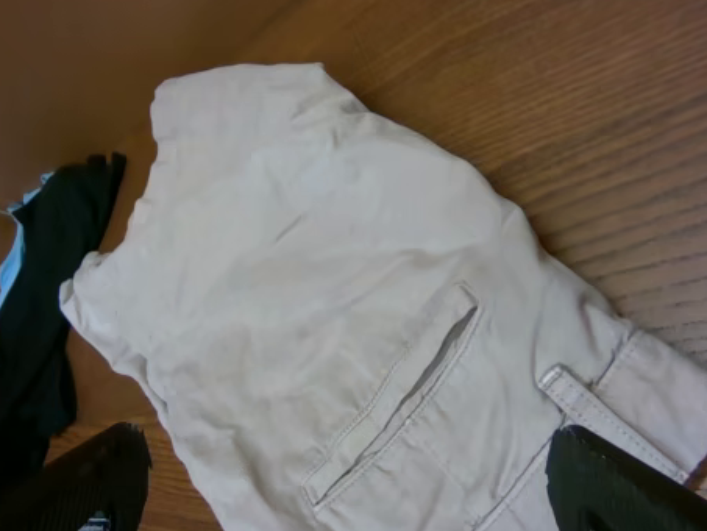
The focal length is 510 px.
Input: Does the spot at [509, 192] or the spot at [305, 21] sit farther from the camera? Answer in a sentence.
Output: As for the spot at [509, 192] and the spot at [305, 21], the farther away is the spot at [305, 21].
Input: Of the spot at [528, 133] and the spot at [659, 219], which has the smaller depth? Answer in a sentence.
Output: Comparing how far the spot at [528, 133] and the spot at [659, 219] are from the camera, the nearer is the spot at [659, 219].
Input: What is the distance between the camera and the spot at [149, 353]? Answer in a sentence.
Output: In camera coordinates, the spot at [149, 353] has a depth of 416 mm.
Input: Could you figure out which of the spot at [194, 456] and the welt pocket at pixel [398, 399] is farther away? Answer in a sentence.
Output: Checking the spot at [194, 456] against the welt pocket at pixel [398, 399], the farther from the camera turns out to be the spot at [194, 456].
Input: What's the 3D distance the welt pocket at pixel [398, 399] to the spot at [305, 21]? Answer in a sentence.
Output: The distance of the welt pocket at pixel [398, 399] from the spot at [305, 21] is about 359 mm.
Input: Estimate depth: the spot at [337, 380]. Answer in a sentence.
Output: The distance between the lens and the spot at [337, 380] is 284 mm.
